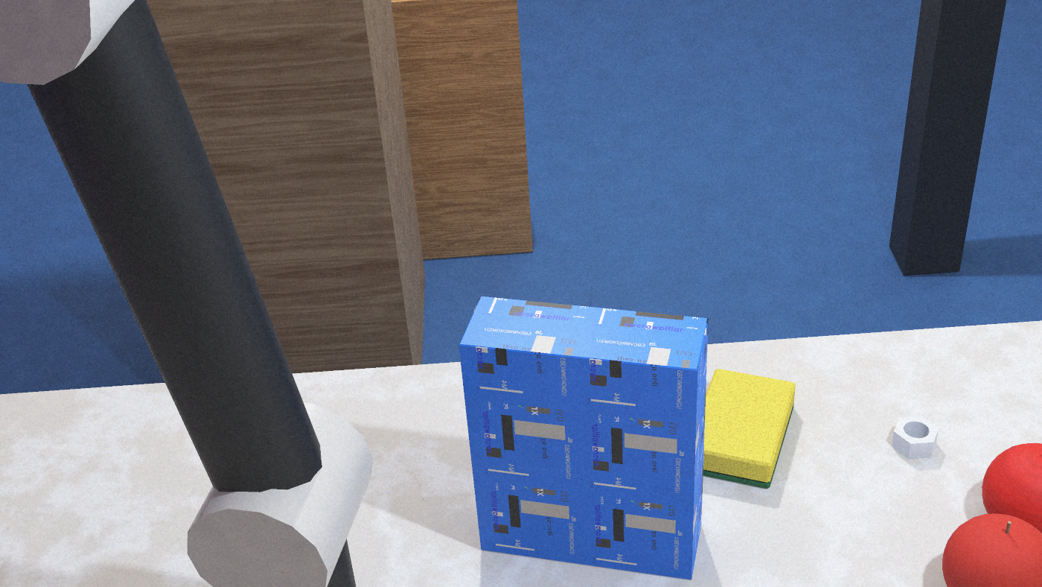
### I need to know: is the box @ column 586, row 433 over 70 centimetres from the camera? Yes or no?
yes

### Please determine whether the sponge @ column 745, row 426 is closer to the camera than point column 828, row 96. Yes or no?
yes

### I need the depth offset of point column 721, row 414 relative to point column 522, row 334, please. Report lengths in centimeters. Leave out the unit.
18.4

